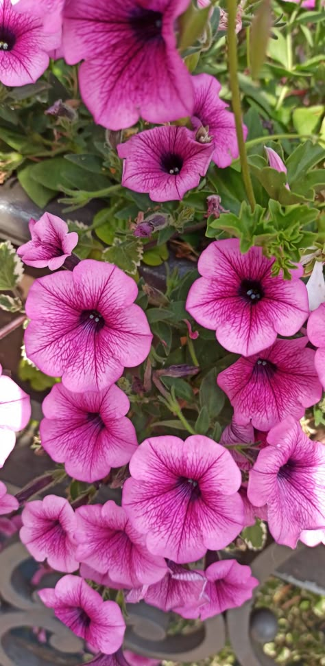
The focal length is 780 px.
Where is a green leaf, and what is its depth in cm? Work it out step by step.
Location: (125, 255)
Edge pixels: (103, 253), (141, 256)
Apparent size = sqrt((141 - 103)^2 + (256 - 253)^2) = 38 px
Physical size ≈ 2.0 cm
Depth = focal length * physical size / apparent size = 780 * 2.0 / 38 = 41.1 cm
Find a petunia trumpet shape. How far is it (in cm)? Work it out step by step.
Location: (86, 326)
Edge pixels: (74, 268), (101, 388)
Apparent size = sqrt((101 - 74)^2 + (388 - 268)^2) = 123 px
Physical size ≈ 6.0 cm
Depth = focal length * physical size / apparent size = 780 * 6.0 / 123 = 38.0 cm
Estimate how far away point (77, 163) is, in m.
0.44
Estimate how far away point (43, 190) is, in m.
0.45
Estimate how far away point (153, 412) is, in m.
0.43
